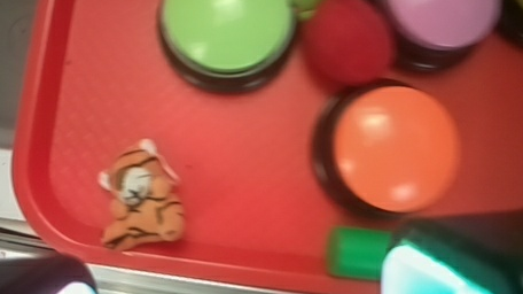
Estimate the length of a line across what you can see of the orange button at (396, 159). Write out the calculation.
True span: about 7.5 cm
Edges: (396, 86), (396, 211)
Span in the image = 211 - 86 = 125 px
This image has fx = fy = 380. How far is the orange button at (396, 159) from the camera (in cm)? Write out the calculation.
Depth = focal length * true span / span in the image = 380 * 7.5 / 125 = 22.8 cm
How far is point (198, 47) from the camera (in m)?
0.222
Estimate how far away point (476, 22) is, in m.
0.229
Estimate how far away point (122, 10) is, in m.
0.254
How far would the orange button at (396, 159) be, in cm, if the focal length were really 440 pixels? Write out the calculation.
Depth = focal length * true span / span in the image = 440 * 7.5 / 125 = 26.4 cm
